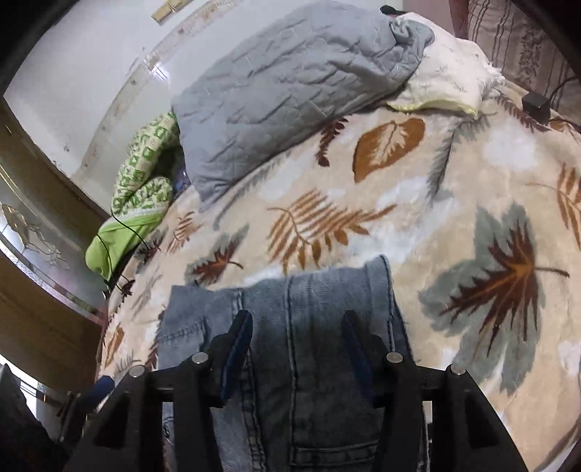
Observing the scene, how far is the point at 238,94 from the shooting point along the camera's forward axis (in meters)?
0.377

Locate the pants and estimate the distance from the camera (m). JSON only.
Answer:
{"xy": [312, 319], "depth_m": 0.143}

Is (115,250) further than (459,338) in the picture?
Yes

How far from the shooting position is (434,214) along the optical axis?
168 millimetres

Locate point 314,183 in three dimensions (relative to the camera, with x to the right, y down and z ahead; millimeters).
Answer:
(29, -108, 319)

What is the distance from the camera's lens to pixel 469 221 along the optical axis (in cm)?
13.9

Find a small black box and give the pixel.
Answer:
(536, 101)

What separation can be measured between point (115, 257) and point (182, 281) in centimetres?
43.6

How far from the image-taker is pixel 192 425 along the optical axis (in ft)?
0.142

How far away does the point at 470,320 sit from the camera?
0.118 metres

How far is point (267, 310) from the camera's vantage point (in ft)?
0.518

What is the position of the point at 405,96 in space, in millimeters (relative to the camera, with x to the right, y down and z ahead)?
(203, -294, 293)

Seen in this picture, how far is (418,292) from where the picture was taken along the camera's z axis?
15.2cm

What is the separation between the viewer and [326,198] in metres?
0.284

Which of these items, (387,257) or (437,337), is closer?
(437,337)

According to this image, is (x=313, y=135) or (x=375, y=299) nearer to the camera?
(x=375, y=299)

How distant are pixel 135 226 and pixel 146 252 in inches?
3.46

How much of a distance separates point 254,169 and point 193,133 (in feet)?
0.659

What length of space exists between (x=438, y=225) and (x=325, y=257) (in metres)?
0.111
